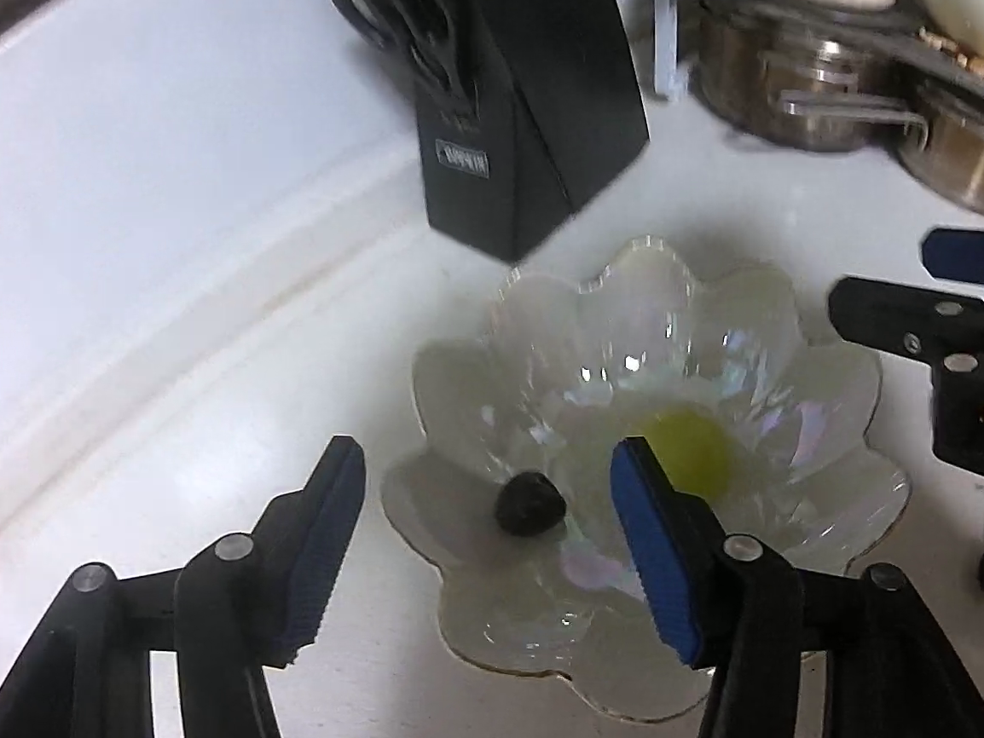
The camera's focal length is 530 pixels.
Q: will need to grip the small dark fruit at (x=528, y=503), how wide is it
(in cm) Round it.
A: Probably around 3 centimetres.
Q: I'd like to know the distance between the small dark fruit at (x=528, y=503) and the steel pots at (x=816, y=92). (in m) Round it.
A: Roughly 0.38 metres in a straight line.
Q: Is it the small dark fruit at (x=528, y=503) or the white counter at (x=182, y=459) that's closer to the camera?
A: Should be the small dark fruit.
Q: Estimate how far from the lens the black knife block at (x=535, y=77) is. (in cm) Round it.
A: The depth is 26 centimetres.
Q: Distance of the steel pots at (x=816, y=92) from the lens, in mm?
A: It's about 331 millimetres away.
